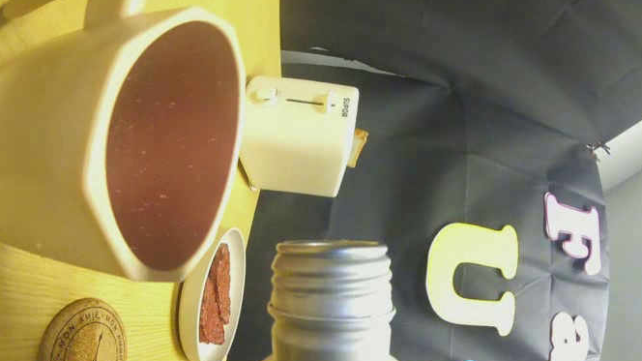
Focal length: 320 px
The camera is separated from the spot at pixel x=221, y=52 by 0.082 m.
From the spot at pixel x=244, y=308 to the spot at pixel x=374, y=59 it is 0.944 m.
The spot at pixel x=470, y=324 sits 0.637 m from the camera.
